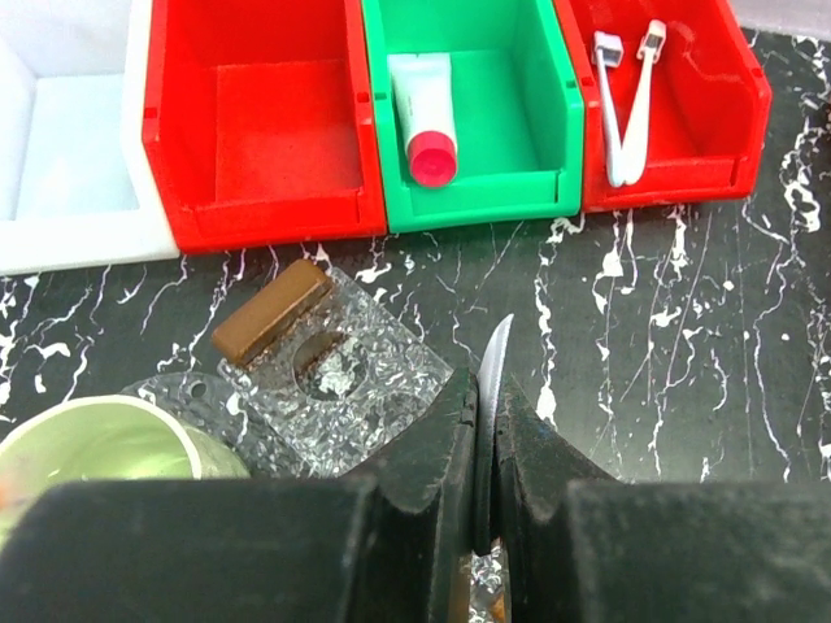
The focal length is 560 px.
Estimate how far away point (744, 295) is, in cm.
37.5
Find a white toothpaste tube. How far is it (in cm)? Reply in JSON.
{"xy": [417, 70], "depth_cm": 39.3}
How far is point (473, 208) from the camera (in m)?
0.341
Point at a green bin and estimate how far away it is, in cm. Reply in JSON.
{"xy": [513, 78], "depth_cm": 42.7}
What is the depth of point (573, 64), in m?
0.336
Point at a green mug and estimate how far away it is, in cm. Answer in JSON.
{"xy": [108, 438], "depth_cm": 24.3}
